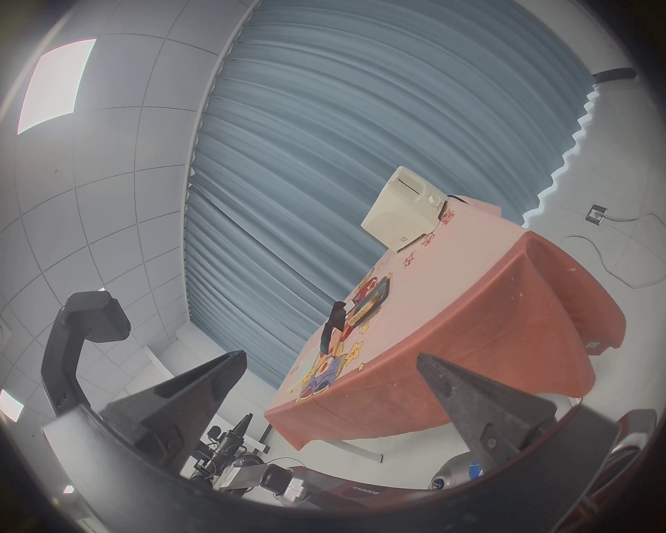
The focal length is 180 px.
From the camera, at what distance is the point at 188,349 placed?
2.997 metres

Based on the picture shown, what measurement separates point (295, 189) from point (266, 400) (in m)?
3.965

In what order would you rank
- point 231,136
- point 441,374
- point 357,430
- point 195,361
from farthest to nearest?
point 195,361
point 231,136
point 357,430
point 441,374

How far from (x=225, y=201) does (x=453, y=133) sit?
1950 mm

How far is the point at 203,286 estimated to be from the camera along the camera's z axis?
2.426 metres

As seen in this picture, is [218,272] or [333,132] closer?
[333,132]

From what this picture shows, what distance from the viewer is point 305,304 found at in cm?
178.8

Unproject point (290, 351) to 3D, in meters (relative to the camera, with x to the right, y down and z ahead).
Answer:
(-0.590, 1.186, 2.331)

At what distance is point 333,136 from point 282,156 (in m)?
0.420

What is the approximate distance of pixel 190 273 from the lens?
2.436 m

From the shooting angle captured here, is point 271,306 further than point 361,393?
Yes

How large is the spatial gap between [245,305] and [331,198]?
178.5 centimetres

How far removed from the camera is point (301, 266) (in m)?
1.598

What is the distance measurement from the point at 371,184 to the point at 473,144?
72.7cm

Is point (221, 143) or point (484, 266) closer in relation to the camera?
point (484, 266)

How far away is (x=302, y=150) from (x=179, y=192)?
5.466ft

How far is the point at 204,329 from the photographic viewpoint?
3260 millimetres

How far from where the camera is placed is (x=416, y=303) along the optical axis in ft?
0.940

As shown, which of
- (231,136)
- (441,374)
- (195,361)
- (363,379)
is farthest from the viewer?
(195,361)

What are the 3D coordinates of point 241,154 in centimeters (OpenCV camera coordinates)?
(-79.4, -96.3, 130.6)

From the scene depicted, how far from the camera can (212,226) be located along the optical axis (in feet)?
5.838

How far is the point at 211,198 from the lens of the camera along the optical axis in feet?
5.251

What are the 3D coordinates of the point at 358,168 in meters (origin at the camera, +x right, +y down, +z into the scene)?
(0.171, -0.653, 1.111)
